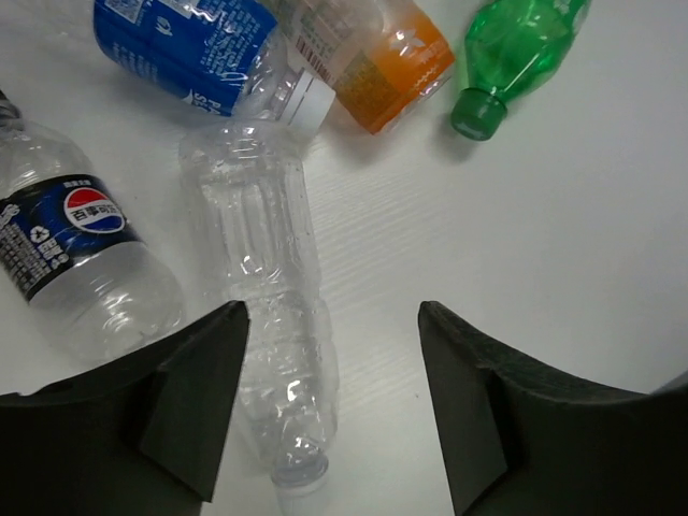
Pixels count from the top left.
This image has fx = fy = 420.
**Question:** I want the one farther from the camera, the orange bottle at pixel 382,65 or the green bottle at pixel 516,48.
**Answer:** the green bottle

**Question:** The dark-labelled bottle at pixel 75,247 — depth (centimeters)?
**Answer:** 18 cm

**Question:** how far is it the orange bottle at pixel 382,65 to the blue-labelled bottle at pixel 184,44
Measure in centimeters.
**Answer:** 10 cm

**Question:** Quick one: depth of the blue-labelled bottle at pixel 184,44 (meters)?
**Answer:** 0.19 m

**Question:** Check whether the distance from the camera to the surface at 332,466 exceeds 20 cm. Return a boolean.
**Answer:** true

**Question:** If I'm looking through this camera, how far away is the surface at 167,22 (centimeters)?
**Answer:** 19 cm

